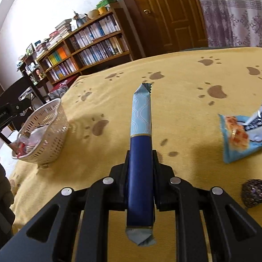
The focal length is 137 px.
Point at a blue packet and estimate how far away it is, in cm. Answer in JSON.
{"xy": [253, 131], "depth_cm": 12.4}
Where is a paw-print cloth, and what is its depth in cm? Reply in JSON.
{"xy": [187, 79], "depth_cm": 29.5}
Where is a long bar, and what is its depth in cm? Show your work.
Pixel: (140, 141)
Edges: (128, 164), (152, 164)
Apparent size = 152 − 128 = 24 px
Real size ≈ 1.6 cm
Depth = focal length × real size ÷ apparent size = 137 × 1.6 ÷ 24 = 9.1 cm
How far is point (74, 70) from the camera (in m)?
1.76
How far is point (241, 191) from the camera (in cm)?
11.1
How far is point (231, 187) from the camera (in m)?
0.12
